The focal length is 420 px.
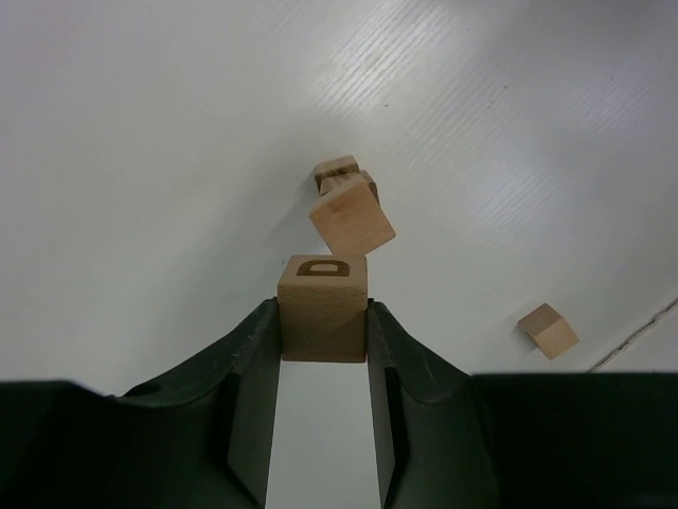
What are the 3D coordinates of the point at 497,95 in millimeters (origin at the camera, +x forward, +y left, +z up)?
(313, -117, 120)

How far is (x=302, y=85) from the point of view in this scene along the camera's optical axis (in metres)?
0.31

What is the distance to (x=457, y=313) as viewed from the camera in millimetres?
368

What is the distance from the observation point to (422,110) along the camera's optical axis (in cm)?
31.4

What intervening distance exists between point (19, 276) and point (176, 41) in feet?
0.77

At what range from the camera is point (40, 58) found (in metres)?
0.29

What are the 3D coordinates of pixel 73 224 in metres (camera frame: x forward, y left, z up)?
(0.332, 0.218, 0.025)

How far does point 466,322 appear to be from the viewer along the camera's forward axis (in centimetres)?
37.1

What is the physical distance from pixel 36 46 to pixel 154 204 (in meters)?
0.13

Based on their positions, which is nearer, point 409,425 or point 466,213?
point 409,425

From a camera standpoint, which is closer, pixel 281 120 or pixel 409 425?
pixel 409 425

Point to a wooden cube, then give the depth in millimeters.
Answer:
(323,325), 141 millimeters

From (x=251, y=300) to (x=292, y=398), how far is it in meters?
0.10

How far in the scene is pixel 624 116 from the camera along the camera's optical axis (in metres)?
0.32

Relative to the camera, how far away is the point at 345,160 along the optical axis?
0.30 meters

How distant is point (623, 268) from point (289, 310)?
34.3 cm

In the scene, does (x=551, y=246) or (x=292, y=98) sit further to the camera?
(x=551, y=246)

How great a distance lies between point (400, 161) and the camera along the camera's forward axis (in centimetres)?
32.6
